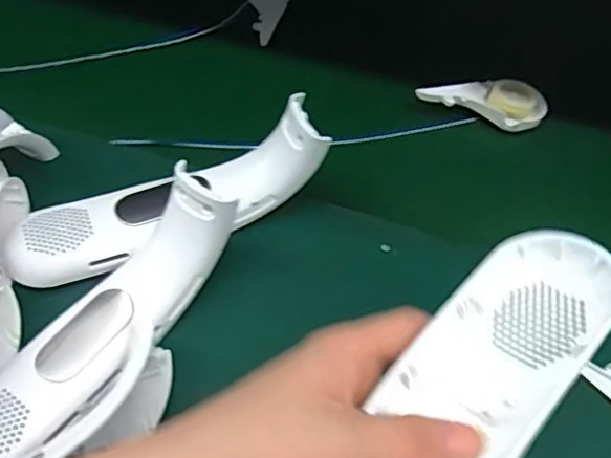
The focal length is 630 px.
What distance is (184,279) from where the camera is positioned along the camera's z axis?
1.147 ft

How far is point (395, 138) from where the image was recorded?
0.46m

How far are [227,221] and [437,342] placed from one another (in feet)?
0.45

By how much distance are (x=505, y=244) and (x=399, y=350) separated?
0.07 m

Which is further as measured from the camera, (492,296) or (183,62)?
(183,62)

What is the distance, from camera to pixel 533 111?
0.47 metres

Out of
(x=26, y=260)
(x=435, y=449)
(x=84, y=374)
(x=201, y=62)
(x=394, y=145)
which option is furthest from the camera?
(x=201, y=62)

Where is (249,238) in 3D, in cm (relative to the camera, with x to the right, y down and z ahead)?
(-3.5, 0.6, 39.5)

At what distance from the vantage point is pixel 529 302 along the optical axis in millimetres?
271

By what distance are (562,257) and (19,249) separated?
0.29 metres

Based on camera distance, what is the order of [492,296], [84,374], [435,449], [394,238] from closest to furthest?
1. [435,449]
2. [492,296]
3. [84,374]
4. [394,238]

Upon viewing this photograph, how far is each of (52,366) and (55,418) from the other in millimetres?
28

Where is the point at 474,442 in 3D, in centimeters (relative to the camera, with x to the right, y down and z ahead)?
(6.0, 7.6, 23.1)

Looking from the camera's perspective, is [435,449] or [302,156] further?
[302,156]

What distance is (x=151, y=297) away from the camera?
1.139 feet

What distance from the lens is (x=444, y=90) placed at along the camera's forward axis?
1.509 feet

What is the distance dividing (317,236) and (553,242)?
6.35 inches

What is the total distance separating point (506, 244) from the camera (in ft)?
0.89

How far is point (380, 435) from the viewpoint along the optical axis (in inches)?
8.63

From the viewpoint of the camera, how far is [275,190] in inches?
15.10

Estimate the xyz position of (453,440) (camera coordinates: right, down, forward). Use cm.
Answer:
(5.2, 7.6, 23.0)

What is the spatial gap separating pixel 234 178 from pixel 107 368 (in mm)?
141

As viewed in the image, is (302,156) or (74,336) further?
(302,156)
